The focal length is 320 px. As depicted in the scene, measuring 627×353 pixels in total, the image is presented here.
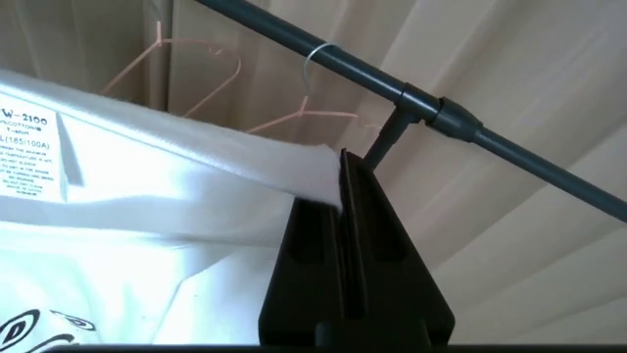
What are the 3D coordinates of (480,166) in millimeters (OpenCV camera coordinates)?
(355, -24, 671)

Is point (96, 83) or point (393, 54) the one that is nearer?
point (393, 54)

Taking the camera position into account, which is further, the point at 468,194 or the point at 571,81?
the point at 468,194

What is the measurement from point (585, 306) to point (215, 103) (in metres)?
1.11

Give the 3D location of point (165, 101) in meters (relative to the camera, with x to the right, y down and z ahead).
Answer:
(-0.352, -0.182, 0.761)

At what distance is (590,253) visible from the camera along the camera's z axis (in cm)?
73.5

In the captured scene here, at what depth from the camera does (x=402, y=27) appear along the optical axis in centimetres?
54.3

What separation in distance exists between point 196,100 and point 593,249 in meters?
0.98

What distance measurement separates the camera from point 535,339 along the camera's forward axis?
1.02 meters

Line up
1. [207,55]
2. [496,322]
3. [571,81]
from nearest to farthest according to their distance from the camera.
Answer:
[571,81]
[207,55]
[496,322]

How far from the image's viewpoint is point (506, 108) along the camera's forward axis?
587 millimetres

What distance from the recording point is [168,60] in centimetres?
68.7

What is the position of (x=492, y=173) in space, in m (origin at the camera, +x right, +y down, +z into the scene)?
(0.382, -0.009, 0.674)

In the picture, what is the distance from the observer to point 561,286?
0.84 m

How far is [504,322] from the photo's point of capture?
102.5 cm

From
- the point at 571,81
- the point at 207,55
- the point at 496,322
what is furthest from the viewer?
the point at 496,322

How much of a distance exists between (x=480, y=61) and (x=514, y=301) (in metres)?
0.74

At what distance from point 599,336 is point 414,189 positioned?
0.77 m

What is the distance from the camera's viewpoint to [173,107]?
30.15 inches

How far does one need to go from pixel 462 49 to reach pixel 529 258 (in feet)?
1.87

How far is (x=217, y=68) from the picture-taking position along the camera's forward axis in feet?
2.23

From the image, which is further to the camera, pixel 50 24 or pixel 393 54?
pixel 50 24

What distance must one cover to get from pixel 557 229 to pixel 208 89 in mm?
855
